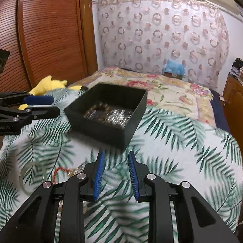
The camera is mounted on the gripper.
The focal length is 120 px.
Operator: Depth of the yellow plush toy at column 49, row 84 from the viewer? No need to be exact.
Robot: 24 inches
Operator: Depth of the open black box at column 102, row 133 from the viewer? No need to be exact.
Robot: 7 inches
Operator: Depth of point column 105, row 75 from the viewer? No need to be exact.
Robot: 49 inches
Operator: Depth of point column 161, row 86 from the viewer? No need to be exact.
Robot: 42 inches
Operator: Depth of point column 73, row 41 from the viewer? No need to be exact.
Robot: 37 inches
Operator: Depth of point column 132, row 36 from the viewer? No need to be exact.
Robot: 63 inches
